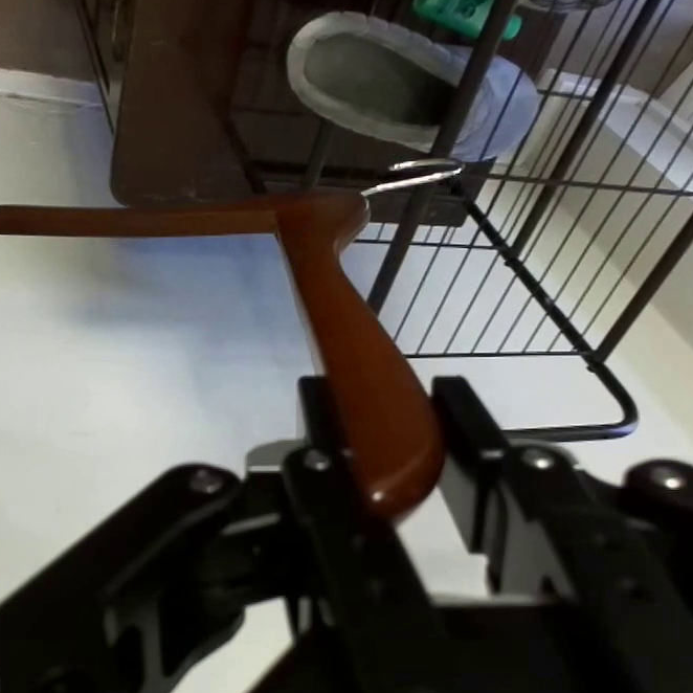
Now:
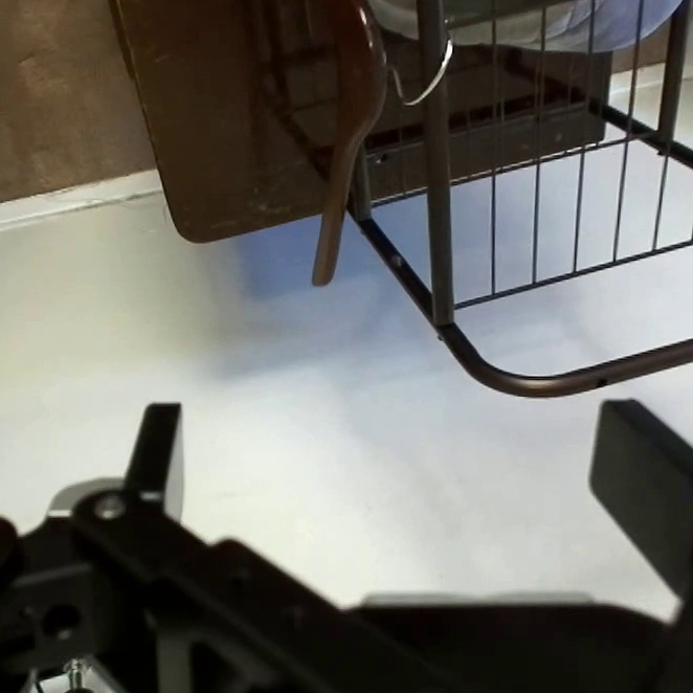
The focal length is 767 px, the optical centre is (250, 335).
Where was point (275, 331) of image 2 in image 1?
[140, 286]
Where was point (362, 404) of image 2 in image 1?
[208, 378]
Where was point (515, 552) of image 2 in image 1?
hidden
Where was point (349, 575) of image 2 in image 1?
hidden
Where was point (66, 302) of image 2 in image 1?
out of view
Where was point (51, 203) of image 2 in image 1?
out of view
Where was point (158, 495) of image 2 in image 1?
on the gripper
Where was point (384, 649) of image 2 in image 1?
on the gripper
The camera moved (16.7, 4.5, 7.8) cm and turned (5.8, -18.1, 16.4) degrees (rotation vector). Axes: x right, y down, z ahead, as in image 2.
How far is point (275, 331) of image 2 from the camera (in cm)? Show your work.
Same point in image 1: (140, 286)
Lens distortion: small
Corrected for the turn = (140, 286) rotated by (-5.8, 18.1, -16.4) degrees = (383, 362)
Disparity in x = 383 - 275 = 108 px
Pixels from centre = 383 - 250 = 133 px
Depth = (focal length × move right - pixels from centre × move ahead) / disparity = (767 × 16.7 - 133 × 7.8) / 108 = (12808.9 - 1037.4) / 108 = 11771.5 / 108 = 109.0 cm
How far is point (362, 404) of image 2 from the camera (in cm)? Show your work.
Same point in image 1: (208, 378)
Lens distortion: small
Corrected for the turn = (208, 378) rotated by (-5.8, 18.1, -16.4) degrees = (479, 434)
Disparity in x = 479 - 362 = 117 px
Pixels from centre = 479 - 250 = 229 px
Depth = (focal length × move right - pixels from centre × move ahead) / disparity = (767 × 16.7 - 229 × 7.8) / 117 = (12808.9 - 1786.2) / 117 = 11022.7 / 117 = 94.2 cm
